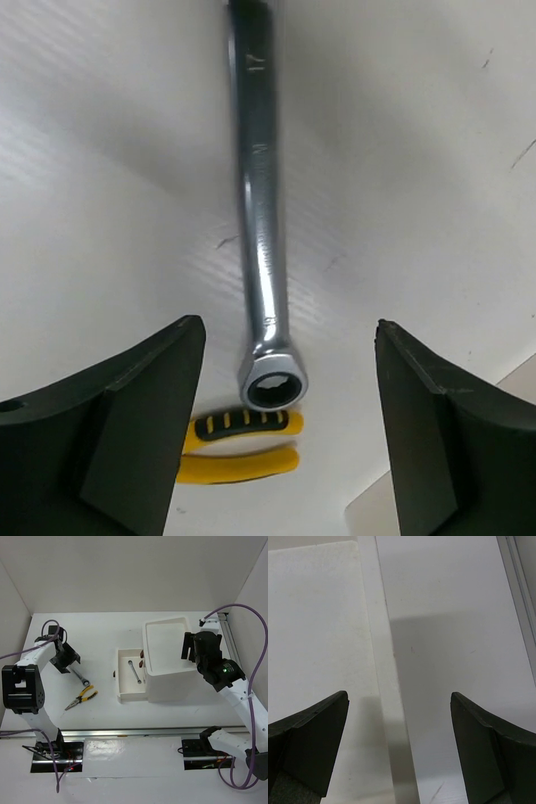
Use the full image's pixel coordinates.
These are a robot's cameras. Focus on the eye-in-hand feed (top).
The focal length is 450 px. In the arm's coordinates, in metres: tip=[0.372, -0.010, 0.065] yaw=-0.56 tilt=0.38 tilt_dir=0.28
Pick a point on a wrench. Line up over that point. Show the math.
Wrench: pixel (259, 228)
Where the gripper would land: (261, 254)
Gap right in the picture ≈ 0.000 m
Gap up in the picture ≈ 0.012 m
Picture right, in the arm's axes = (cos(yaw), sin(yaw)) = (cos(-0.56), sin(-0.56)) = (0.847, -0.531)
Picture up, in the arm's axes = (-sin(yaw), cos(yaw)) = (0.531, 0.847)
Move = gap right × picture right + gap up × picture up = 0.000 × (0.847, -0.531) + 0.012 × (0.531, 0.847) = (0.006, 0.010) m
New position = tip + move = (0.372, -0.010) + (0.006, 0.010) = (0.378, 0.000) m
Distance to move = √(0.006² + 0.010²) = 0.012 m
Lined up to begin with (within 0.02 m)? 0.012 < 0.02, so yes
